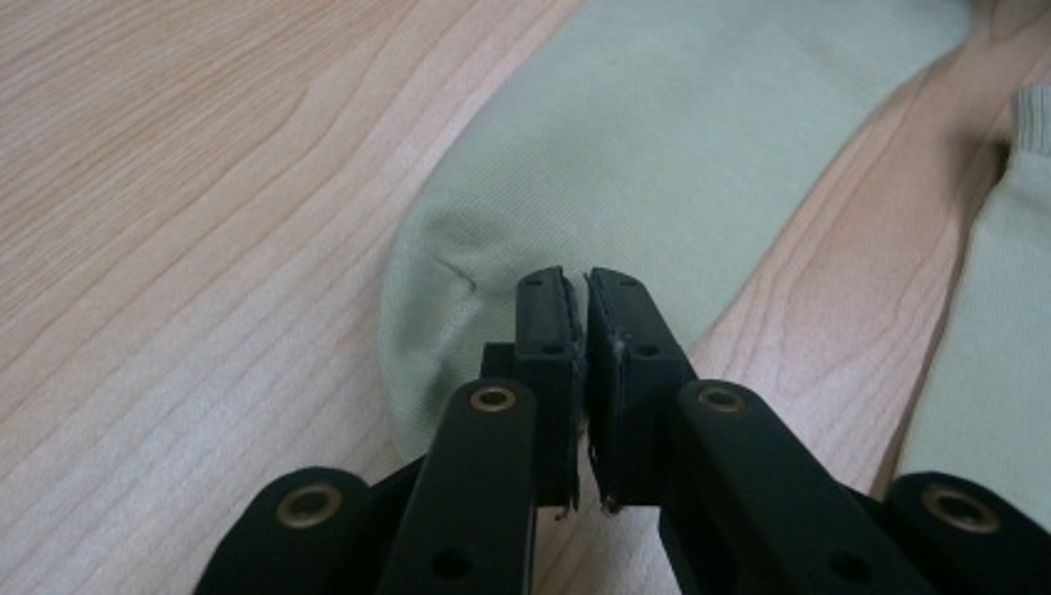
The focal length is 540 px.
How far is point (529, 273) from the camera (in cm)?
9.8
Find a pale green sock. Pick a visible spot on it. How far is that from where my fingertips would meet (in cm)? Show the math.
Where the fingertips would meet: at (571, 333), depth ≈ 11.4 cm
Pale green sock: at (635, 162), depth ≈ 12.9 cm
Ahead = object depth − fingertip depth = 12.9 − 11.4 = 1.5 cm
Right of the fingertips ≈ 1.7 cm
Down from the fingertips ≈ -4.0 cm
Total distance = √(ahead² + right² + down²) = √(1.5² + 1.7² + (-4.0)²) = 4.6 cm
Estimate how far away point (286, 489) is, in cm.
6.0
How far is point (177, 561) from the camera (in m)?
0.096
